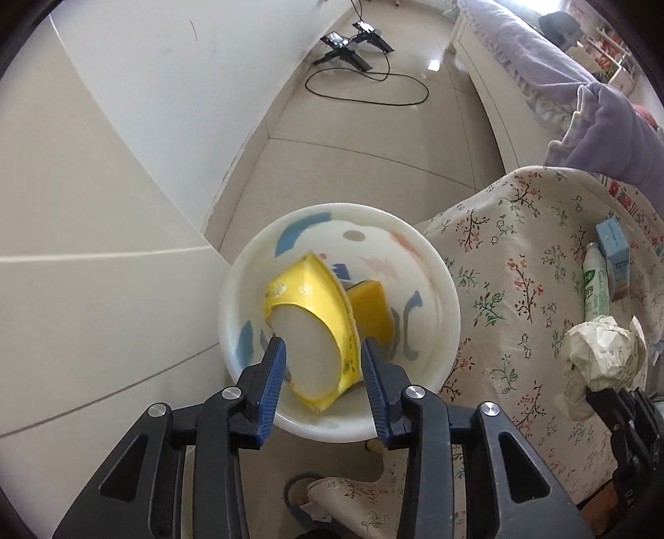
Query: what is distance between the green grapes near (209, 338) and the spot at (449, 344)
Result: I can't spot any green grapes.
